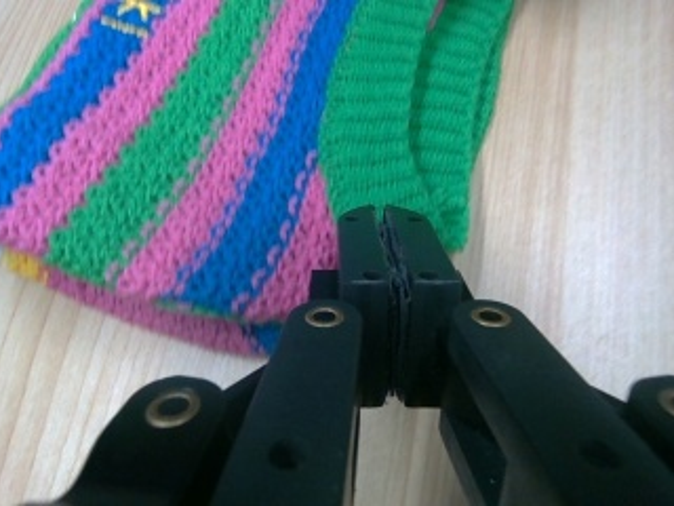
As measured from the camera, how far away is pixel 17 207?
0.365 ft

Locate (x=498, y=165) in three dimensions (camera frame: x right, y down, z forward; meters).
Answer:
(0.043, -0.023, 0.121)

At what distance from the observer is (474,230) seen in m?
0.115

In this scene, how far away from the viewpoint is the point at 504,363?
2.48 inches

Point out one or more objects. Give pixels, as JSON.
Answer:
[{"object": "ribbed band", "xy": [394, 108]}]

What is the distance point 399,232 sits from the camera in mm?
91

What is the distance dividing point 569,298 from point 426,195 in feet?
0.137

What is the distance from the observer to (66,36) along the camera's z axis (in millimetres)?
128

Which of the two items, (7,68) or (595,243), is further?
(7,68)

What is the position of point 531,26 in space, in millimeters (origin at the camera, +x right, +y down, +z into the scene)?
(59, -68, 136)

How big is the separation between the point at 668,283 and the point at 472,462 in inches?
2.70

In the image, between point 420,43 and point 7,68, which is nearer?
point 420,43

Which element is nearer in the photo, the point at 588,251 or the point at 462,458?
the point at 462,458

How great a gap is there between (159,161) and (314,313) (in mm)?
63

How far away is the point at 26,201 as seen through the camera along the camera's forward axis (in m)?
0.112

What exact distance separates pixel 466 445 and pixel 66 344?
10.9cm

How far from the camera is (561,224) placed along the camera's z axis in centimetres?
11.2

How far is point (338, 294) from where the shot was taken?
0.279 feet
